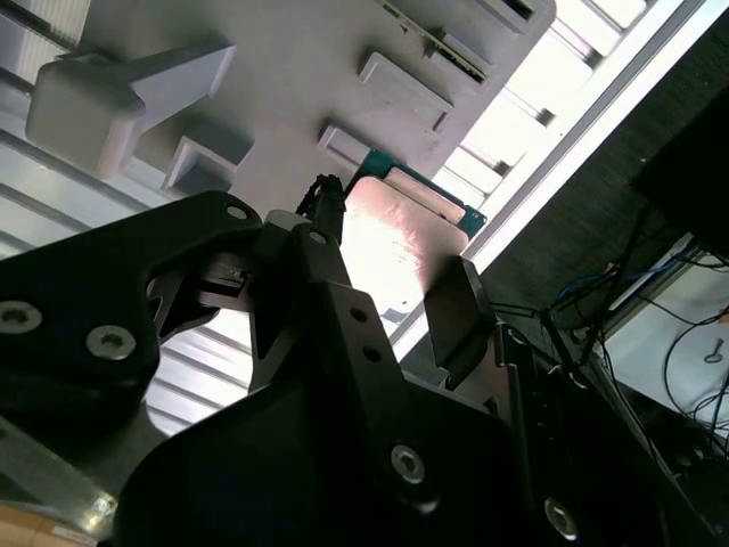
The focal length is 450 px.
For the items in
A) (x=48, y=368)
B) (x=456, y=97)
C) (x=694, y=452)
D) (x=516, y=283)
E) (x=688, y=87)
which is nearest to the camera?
(x=48, y=368)

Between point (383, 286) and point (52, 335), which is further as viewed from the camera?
point (383, 286)

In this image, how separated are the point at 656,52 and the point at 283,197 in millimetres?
240

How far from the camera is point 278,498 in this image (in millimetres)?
61

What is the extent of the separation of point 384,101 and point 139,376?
0.779 feet

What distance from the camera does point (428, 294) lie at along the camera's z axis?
6.36 inches

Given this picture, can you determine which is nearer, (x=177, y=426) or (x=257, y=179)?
(x=257, y=179)

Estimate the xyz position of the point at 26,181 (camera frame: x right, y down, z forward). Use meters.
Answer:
(-0.232, -0.061, 0.308)

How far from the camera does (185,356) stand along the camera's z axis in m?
0.39

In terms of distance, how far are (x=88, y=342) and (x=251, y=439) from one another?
27 mm

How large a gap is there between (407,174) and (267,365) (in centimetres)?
7.3

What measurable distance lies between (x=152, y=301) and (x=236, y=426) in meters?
0.04

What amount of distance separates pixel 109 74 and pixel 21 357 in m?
0.13

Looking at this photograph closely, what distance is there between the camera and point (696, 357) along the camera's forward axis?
4.303ft

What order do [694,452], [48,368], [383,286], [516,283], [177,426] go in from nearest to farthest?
[48,368] → [383,286] → [177,426] → [516,283] → [694,452]

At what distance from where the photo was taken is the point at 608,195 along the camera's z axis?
1.19 m

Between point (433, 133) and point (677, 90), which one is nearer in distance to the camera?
point (433, 133)

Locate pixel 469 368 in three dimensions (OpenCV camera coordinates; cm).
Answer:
(3.0, 2.7, 12.6)

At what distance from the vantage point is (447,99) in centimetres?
26.5

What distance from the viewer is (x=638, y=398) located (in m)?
1.50

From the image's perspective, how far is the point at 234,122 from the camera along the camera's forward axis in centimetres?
27.7

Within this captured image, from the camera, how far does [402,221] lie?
0.478ft

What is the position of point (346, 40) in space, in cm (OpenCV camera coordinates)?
(-0.9, -12.9, 25.2)
